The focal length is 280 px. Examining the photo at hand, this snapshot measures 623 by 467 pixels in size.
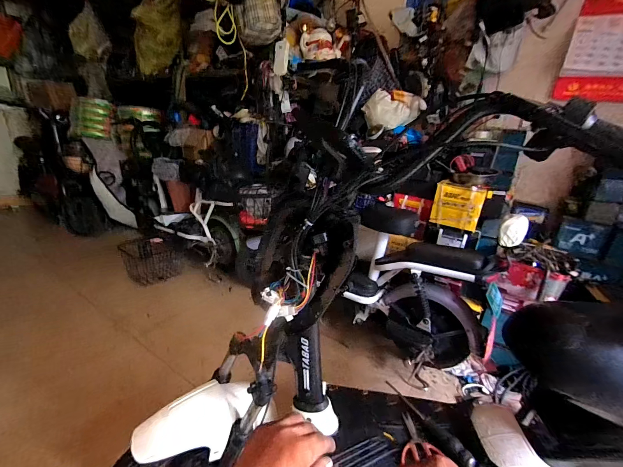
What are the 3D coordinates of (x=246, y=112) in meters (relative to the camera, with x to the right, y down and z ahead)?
(-0.387, -0.721, 1.685)

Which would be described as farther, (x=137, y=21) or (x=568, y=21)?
(x=137, y=21)

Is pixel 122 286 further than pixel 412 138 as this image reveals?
Yes

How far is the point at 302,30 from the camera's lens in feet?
5.70

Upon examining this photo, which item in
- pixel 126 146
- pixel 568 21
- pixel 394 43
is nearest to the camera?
pixel 568 21

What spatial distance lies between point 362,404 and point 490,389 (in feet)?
2.93

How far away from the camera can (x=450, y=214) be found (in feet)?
4.17

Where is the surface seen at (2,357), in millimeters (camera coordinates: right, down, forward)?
(-1304, 524, 1194)

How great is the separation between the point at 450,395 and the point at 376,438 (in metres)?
0.78

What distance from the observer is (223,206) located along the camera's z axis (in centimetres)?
177.6

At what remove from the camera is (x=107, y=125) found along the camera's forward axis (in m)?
2.29

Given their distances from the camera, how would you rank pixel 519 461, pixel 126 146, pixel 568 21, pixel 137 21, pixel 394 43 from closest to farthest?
pixel 519 461
pixel 568 21
pixel 394 43
pixel 137 21
pixel 126 146

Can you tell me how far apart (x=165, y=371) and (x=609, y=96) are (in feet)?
7.60

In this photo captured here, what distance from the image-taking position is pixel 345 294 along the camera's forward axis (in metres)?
1.36

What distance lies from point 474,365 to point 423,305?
0.51m

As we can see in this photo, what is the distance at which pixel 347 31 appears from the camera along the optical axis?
176.0 cm

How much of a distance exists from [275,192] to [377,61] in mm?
950

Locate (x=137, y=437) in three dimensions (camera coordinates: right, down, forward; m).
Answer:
(-0.349, 0.410, 0.567)

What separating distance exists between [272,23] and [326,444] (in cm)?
166.9

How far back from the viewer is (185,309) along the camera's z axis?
159.8 centimetres

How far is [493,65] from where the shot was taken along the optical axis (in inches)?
49.73

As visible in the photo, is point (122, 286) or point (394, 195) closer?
point (394, 195)

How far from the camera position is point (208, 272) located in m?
1.94
